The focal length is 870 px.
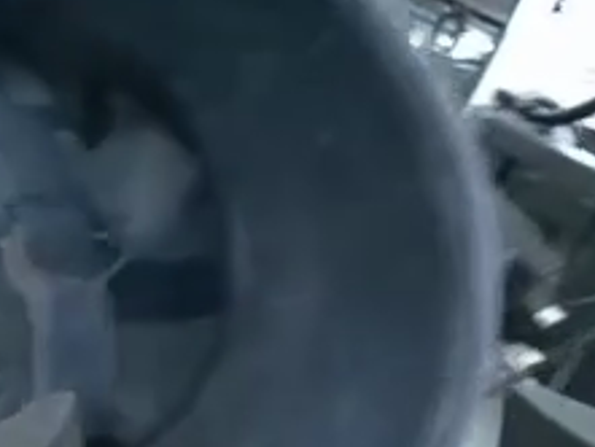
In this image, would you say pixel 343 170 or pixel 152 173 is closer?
pixel 343 170

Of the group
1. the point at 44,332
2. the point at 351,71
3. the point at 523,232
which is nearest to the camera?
the point at 351,71

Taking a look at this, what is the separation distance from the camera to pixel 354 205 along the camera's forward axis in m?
0.189

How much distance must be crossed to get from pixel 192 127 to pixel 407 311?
72mm

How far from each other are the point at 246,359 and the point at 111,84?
7.6cm

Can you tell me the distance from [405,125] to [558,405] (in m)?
0.082

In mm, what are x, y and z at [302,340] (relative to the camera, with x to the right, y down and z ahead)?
(1, 27, 201)

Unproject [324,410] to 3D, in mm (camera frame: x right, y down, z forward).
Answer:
(5, 41, 190)

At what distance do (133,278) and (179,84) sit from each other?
48mm

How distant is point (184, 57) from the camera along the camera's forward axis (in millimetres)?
204

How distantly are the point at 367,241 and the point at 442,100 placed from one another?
0.038 meters

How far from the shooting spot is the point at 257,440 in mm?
199

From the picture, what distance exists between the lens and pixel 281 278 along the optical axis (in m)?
0.209

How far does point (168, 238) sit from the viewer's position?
0.217 meters

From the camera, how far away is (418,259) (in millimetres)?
176

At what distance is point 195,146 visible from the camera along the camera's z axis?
0.706ft

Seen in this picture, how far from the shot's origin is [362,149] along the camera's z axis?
182 millimetres

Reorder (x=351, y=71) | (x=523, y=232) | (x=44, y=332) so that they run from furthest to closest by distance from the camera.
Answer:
(x=523, y=232)
(x=44, y=332)
(x=351, y=71)

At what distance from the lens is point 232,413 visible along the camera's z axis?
0.207m

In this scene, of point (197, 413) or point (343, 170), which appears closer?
point (343, 170)

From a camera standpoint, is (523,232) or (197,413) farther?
(523,232)

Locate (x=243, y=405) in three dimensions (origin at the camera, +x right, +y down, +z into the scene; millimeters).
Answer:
(-13, 44, 207)

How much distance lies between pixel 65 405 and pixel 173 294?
0.381 ft
